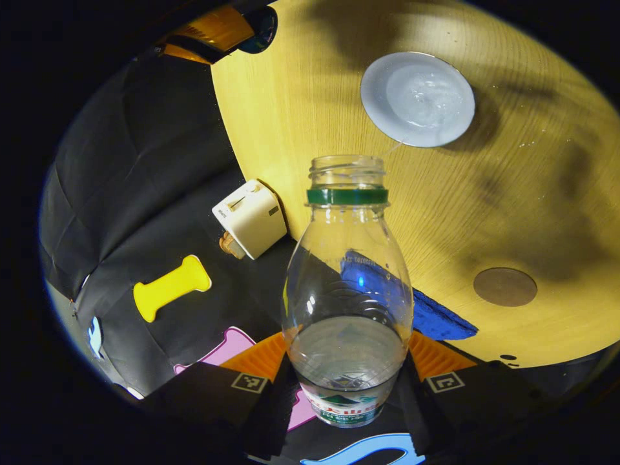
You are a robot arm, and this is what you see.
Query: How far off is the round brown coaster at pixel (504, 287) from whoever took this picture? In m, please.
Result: 0.178m.
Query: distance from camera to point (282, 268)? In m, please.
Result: 0.591m.
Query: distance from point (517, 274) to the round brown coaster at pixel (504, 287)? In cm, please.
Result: 4.0cm.
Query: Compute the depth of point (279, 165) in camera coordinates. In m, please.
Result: 0.413m.
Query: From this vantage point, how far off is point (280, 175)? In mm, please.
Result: 444mm.
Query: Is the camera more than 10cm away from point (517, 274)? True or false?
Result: True.
